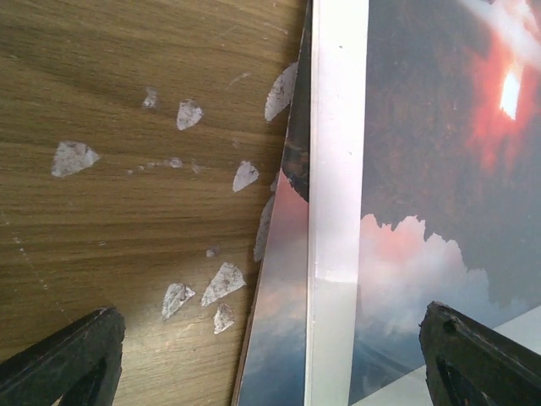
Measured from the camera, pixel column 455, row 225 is 7 inches away.
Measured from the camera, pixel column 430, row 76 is 6 inches away.
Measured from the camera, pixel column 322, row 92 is 5 inches away.
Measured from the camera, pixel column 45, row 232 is 3 inches away.
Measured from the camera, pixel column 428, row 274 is 7 inches away.
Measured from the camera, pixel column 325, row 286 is 5 inches away.
